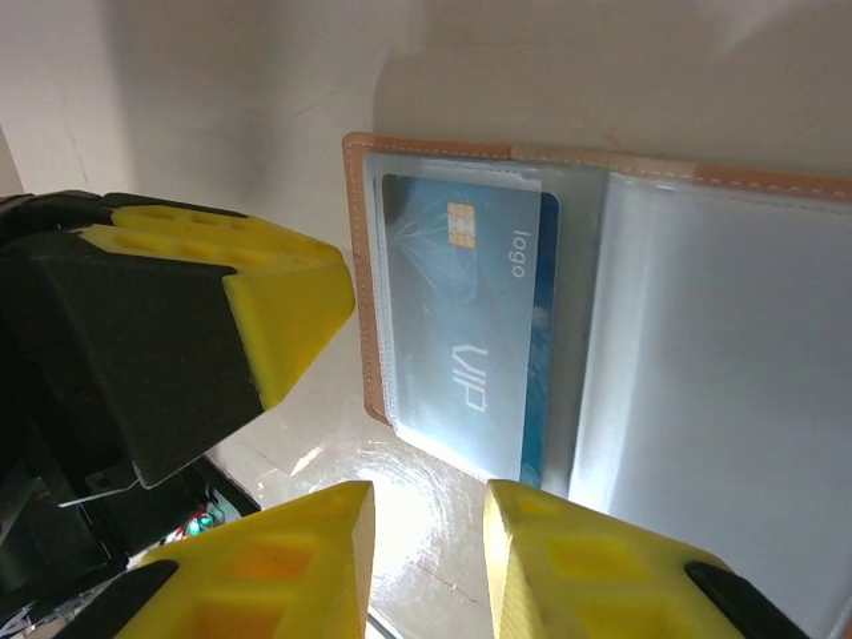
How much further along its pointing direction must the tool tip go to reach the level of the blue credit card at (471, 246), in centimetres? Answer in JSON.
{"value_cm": 5.5}
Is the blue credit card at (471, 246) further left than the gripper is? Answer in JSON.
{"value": false}
